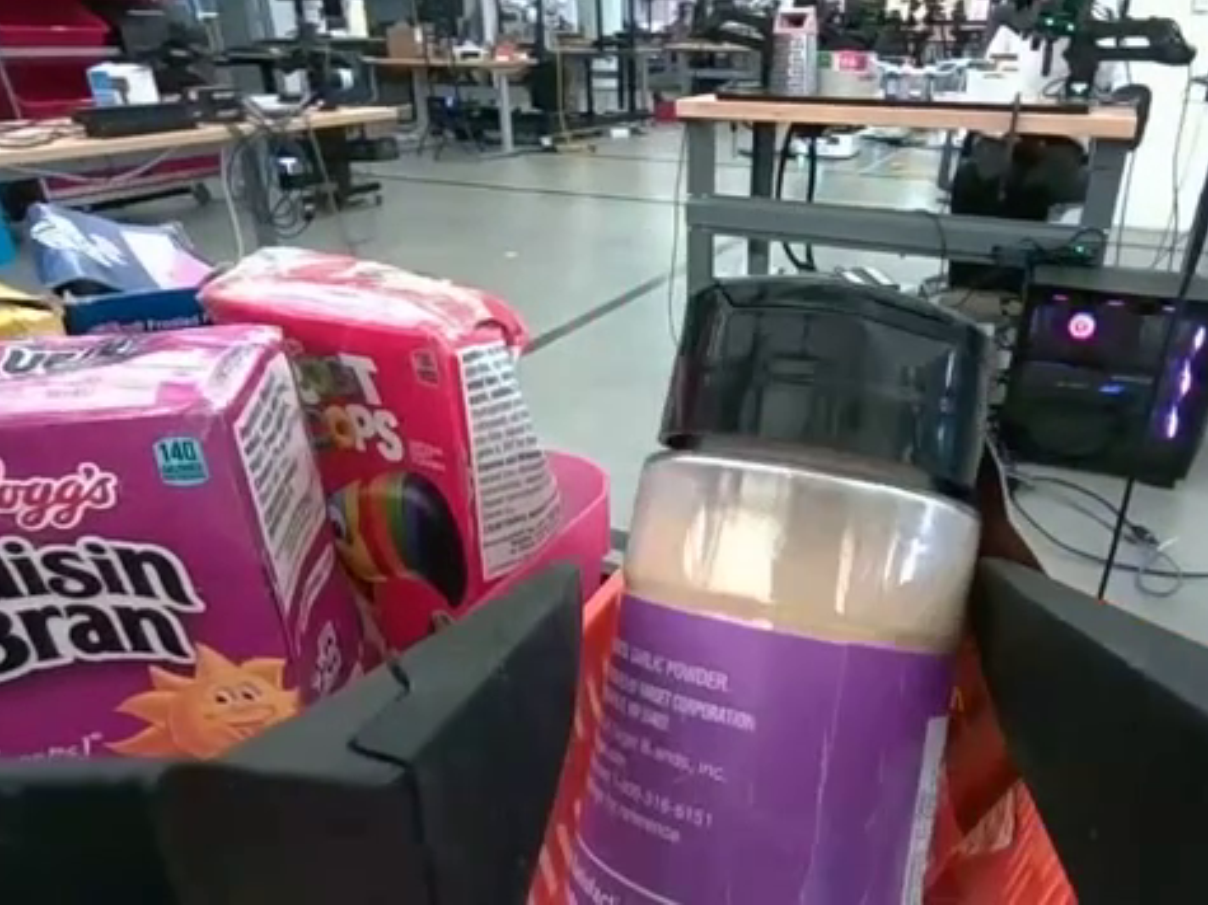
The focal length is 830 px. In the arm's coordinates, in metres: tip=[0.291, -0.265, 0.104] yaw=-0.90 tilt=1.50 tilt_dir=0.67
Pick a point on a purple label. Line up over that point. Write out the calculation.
Purple label: at (718, 756)
Going straight down, the gripper lands at: (775, 591)
Offset right in the picture ≈ -0.009 m
Offset up in the picture ≈ -0.022 m
Picture right, in the arm's axes = (cos(yaw), sin(yaw)) = (cos(-0.90), sin(-0.90)) = (0.622, -0.783)
Picture up, in the arm's axes = (-sin(yaw), cos(yaw)) = (0.783, 0.622)
Move = offset right × picture right + offset up × picture up = -0.009 × (0.622, -0.783) + (-0.022) × (0.783, 0.622) = (-0.023, -0.007) m
Goal = tip + move = (0.291, -0.265) + (-0.023, -0.007) = (0.268, -0.272) m
Distance to move = √((-0.023)² + (-0.007)²) = 0.024 m
Lined up already (within 0.02 m)? 0.024 ≥ 0.02, so no
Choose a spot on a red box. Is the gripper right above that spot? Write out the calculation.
Red box: at (390, 448)
Going straight down, the gripper lands at: (775, 591)
Offset right in the picture ≈ -0.079 m
Offset up in the picture ≈ 0.073 m
Picture right, in the arm's axes = (cos(yaw), sin(yaw)) = (cos(-0.90), sin(-0.90)) = (0.622, -0.783)
Picture up, in the arm's axes = (-sin(yaw), cos(yaw)) = (0.783, 0.622)
Move = offset right × picture right + offset up × picture up = -0.079 × (0.622, -0.783) + 0.073 × (0.783, 0.622) = (0.008, 0.107) m
Goal = tip + move = (0.291, -0.265) + (0.008, 0.107) = (0.299, -0.158) m
Distance to move = √(0.008² + 0.107²) = 0.107 m
Lined up (within 0.02 m)? 0.107 ≥ 0.02, so no
